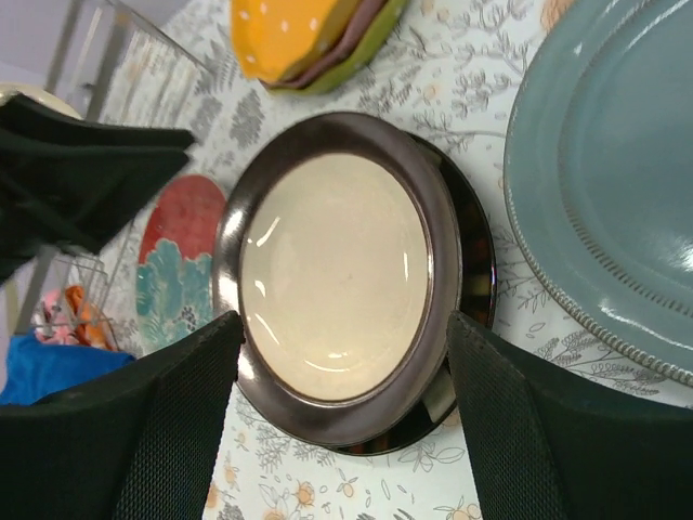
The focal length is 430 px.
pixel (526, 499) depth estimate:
3.3 in
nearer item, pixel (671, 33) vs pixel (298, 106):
pixel (671, 33)
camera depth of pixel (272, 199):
13.4 in
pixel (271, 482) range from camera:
14.2 in
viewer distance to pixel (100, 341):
23.1 in
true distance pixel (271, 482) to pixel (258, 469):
0.8 in
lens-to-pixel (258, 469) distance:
14.8 in
